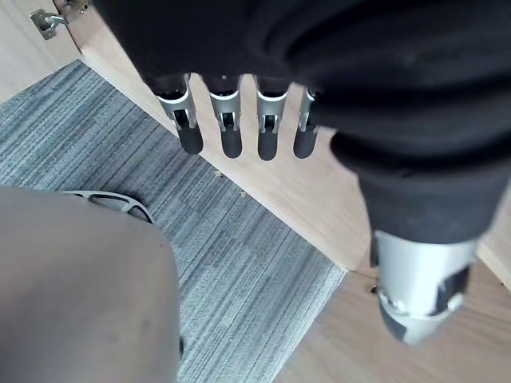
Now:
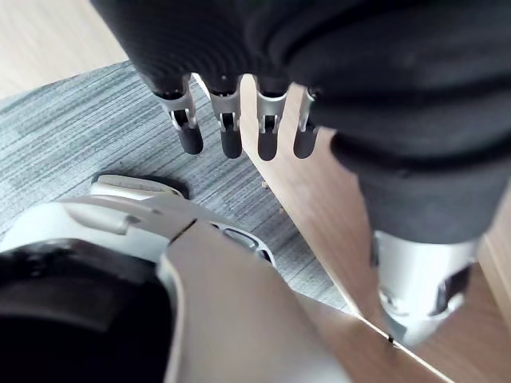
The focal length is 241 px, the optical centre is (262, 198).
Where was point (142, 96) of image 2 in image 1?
[61, 119]
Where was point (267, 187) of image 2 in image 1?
[221, 175]
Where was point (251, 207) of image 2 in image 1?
[212, 199]
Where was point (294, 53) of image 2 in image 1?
on the gripper
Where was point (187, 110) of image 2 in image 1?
on the gripper
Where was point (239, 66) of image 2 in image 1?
on the gripper
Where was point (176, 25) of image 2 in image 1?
on the gripper
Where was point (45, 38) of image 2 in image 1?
out of view
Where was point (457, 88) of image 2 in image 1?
on the gripper
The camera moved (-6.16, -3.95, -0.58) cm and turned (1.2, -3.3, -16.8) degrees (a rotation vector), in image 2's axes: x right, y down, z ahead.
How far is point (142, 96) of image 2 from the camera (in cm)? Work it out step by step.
In image 1: (61, 119)
Lens distortion: small
Corrected for the turn = (61, 119) rotated by (-1.2, 3.3, 16.8) degrees = (113, 78)
Shift in x = 113 - 142 = -29 px
Pixels from centre = 113 - 262 = -149 px
Depth = (focal length * move right - pixels from centre * move ahead) / shift = (241 * (-6.16) - (-149) * (-0.58)) / (-29) = (-1484.56 - 86.42) / (-29) = -1570.98 / (-29) = 54.2 cm
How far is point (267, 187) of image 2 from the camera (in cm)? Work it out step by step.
In image 1: (221, 175)
Lens distortion: small
Corrected for the turn = (221, 175) rotated by (-1.2, 3.3, 16.8) degrees = (243, 171)
Shift in x = 243 - 267 = -24 px
Pixels from centre = 243 - 262 = -19 px
Depth = (focal length * move right - pixels from centre * move ahead) / shift = (241 * (-6.16) - (-19) * (-0.58)) / (-24) = (-1484.56 - 11.02) / (-24) = -1495.58 / (-24) = 62.3 cm
